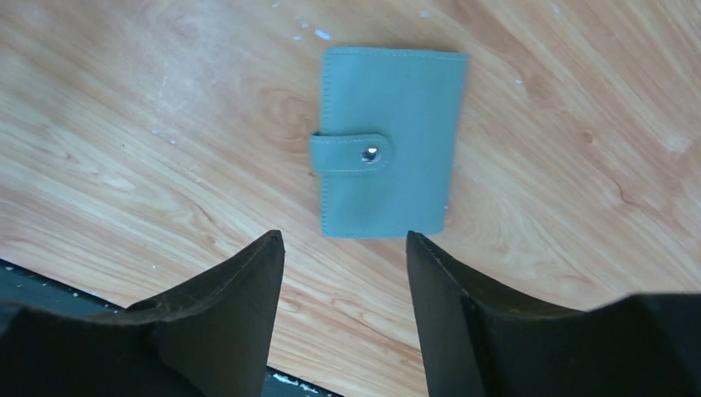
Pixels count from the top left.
gripper approach distance the card holder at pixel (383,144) (centimeters): 5.9
side shift to align with the card holder (centimeters; count right as positive): 1.9
